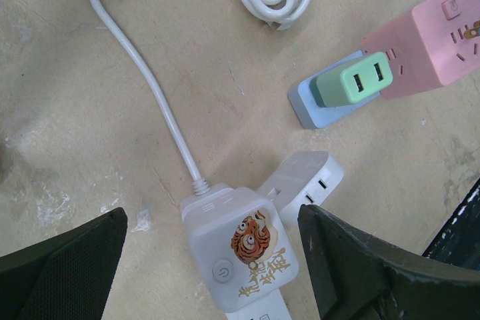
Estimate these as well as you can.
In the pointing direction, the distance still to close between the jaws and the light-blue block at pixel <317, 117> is 11.0 cm.
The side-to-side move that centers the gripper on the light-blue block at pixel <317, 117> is 8.0 cm right.
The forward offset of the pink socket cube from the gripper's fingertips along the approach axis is 10.3 cm.
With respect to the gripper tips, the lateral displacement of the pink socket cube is 14.6 cm right.
